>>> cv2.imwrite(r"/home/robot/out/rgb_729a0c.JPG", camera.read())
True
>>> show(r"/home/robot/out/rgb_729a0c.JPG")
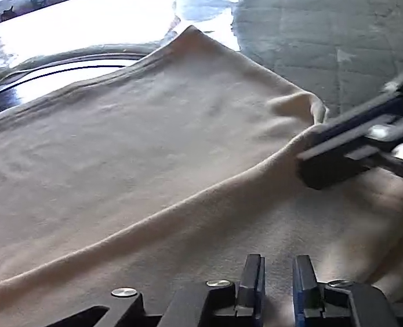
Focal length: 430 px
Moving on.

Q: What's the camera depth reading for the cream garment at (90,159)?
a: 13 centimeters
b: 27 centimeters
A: b: 27 centimeters
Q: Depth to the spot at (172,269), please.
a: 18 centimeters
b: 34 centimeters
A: a: 18 centimeters
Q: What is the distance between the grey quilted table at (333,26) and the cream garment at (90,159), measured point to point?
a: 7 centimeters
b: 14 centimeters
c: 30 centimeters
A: c: 30 centimeters
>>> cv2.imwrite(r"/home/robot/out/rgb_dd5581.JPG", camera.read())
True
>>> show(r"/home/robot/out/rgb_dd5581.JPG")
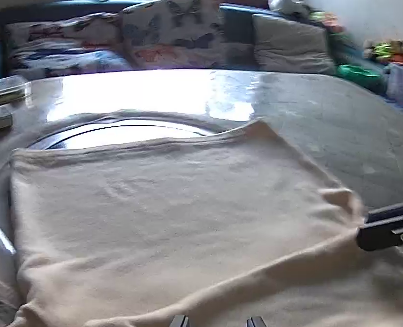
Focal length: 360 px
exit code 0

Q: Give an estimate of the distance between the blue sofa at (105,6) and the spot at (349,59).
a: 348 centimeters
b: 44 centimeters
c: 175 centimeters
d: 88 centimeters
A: c: 175 centimeters
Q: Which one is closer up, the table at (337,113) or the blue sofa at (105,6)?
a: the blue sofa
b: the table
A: b: the table
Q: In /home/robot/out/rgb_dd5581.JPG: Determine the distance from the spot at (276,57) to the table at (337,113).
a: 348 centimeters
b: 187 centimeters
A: b: 187 centimeters
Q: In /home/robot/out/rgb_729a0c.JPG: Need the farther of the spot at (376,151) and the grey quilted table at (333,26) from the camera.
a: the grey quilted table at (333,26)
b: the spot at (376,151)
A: a: the grey quilted table at (333,26)
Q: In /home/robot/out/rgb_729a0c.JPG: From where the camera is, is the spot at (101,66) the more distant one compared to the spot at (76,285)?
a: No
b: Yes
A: b: Yes
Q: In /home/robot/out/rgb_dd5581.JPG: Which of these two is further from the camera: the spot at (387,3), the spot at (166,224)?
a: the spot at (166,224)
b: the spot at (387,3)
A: b: the spot at (387,3)
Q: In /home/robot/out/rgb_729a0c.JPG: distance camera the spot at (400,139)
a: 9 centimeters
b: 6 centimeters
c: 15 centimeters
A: c: 15 centimeters
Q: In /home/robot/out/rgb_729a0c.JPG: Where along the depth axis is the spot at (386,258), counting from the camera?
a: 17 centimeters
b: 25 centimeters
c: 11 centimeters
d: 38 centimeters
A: a: 17 centimeters
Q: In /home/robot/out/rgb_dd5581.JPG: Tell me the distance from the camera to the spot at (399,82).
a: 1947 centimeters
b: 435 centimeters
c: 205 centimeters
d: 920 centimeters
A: c: 205 centimeters
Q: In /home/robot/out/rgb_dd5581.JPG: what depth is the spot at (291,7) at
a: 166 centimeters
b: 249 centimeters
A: b: 249 centimeters
